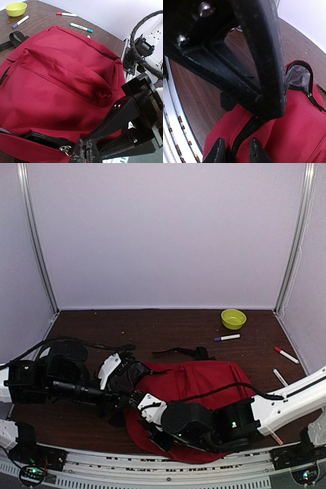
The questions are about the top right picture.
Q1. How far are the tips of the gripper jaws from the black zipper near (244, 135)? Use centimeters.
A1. 1.1 centimeters

